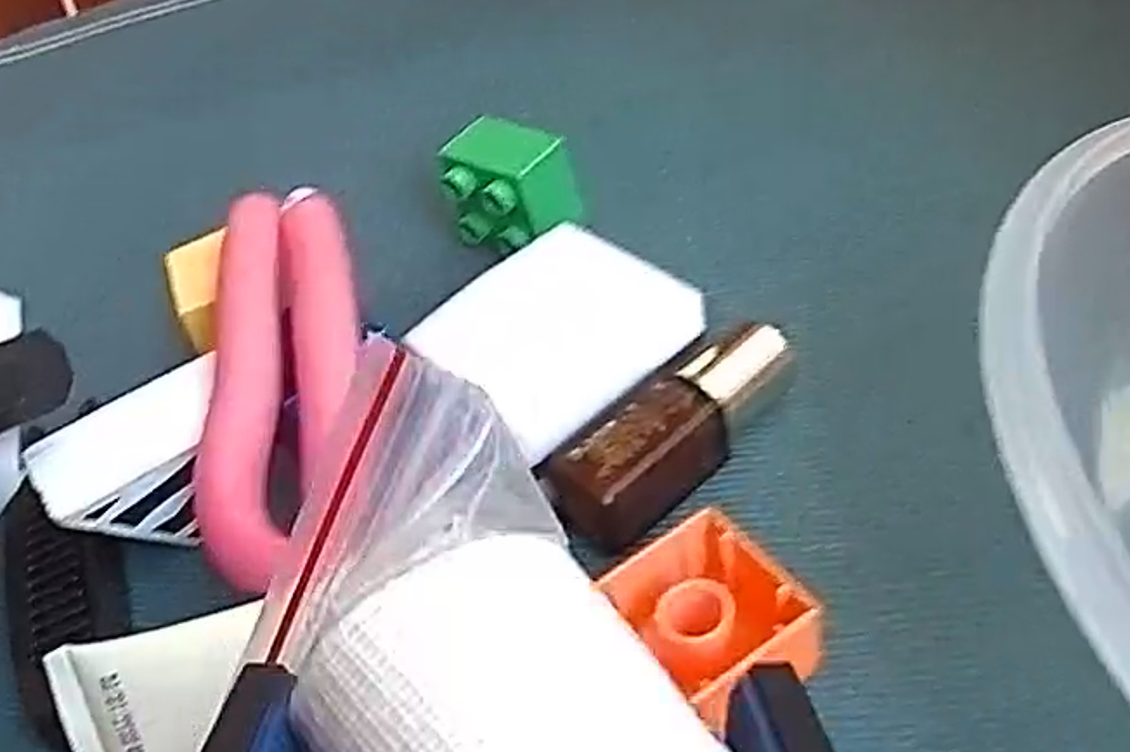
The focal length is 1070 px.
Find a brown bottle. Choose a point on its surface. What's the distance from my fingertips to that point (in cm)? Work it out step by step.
Where the fingertips would meet: at (525, 712), depth ≈ 12.9 cm
Brown bottle: at (654, 449), depth ≈ 21.0 cm
Forward = object depth - fingertip depth = 21.0 - 12.9 = 8.1 cm
Right of the fingertips ≈ 2.6 cm
Down from the fingertips ≈ -3.0 cm
Straight-line distance = √(forward² + right² + down²) = √(8.1² + 2.6² + (-3.0)²) = 9.0 cm
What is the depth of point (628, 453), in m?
0.21
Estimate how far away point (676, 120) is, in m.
0.34
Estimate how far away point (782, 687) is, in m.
0.10
